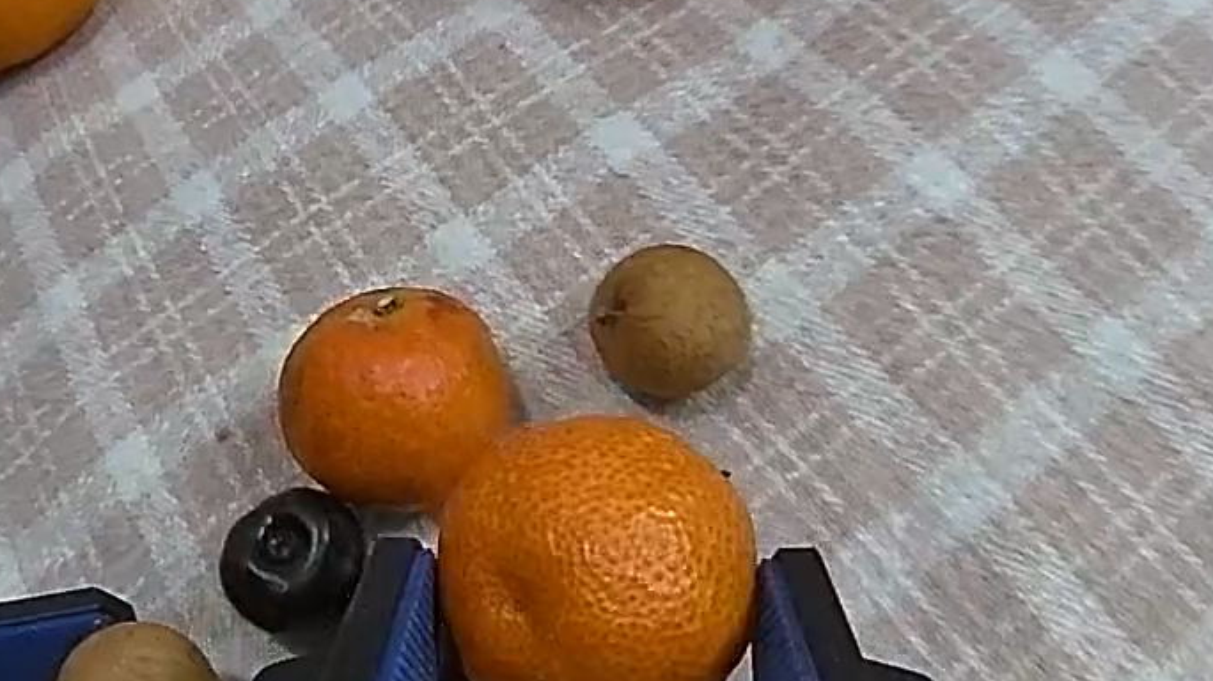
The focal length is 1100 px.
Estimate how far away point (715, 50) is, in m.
0.226
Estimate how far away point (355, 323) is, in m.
0.174
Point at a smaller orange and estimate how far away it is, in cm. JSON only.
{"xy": [394, 383], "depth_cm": 16.8}
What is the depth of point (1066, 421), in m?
0.172
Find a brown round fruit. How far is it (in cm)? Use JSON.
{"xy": [669, 320], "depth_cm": 17.3}
